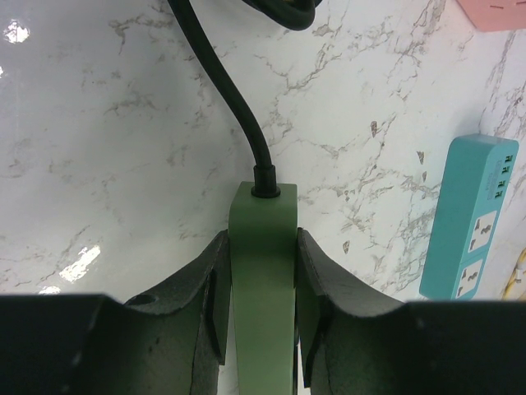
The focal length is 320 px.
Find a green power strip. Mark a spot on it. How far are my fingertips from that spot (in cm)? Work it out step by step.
Where the fingertips would meet: at (264, 239), depth ≈ 14.9 cm
Green power strip: at (481, 160), depth ≈ 24.4 cm
Ahead = object depth - fingertip depth = 24.4 - 14.9 = 9.5 cm
Right of the fingertips ≈ 16.5 cm
Down from the fingertips ≈ -4.7 cm
Distance = √(ahead² + right² + down²) = √(9.5² + 16.5² + (-4.7)²) = 19.6 cm
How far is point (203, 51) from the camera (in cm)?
12.4
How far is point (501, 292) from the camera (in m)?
0.456
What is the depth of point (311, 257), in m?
0.109
